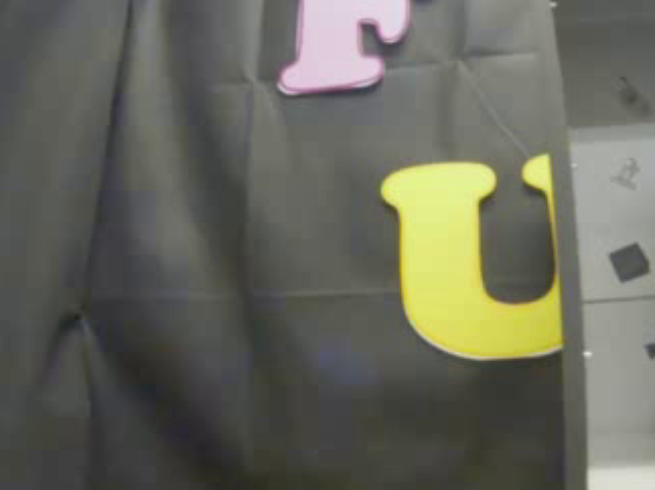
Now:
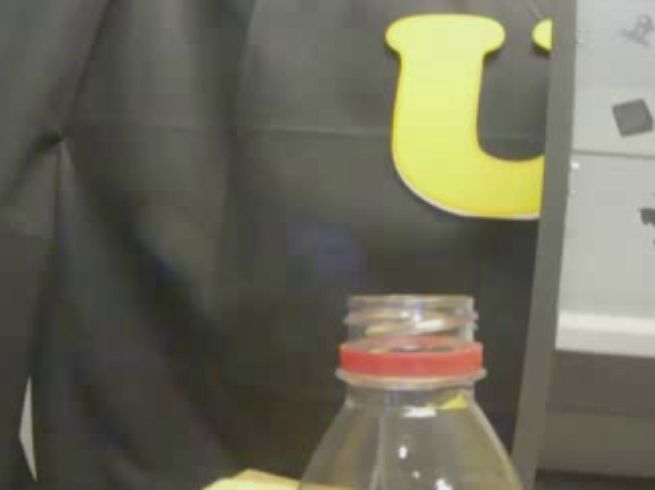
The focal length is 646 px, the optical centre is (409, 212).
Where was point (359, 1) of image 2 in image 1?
[350, 153]
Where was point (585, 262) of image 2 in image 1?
[603, 410]
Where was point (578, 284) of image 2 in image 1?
[601, 433]
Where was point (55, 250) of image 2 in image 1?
[92, 418]
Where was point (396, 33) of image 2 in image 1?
[390, 187]
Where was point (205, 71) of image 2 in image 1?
[211, 238]
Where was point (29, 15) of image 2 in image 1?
[28, 194]
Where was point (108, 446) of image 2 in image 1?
out of view
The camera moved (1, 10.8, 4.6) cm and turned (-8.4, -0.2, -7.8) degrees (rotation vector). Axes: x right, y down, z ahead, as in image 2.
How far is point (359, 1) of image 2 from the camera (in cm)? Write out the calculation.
Same point in image 1: (350, 153)
Lens distortion: too large to triangulate
Depth ~ 95.3 cm
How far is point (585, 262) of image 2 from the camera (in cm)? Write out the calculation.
Same point in image 1: (603, 410)
Lens distortion: too large to triangulate
Depth ~ 64.6 cm
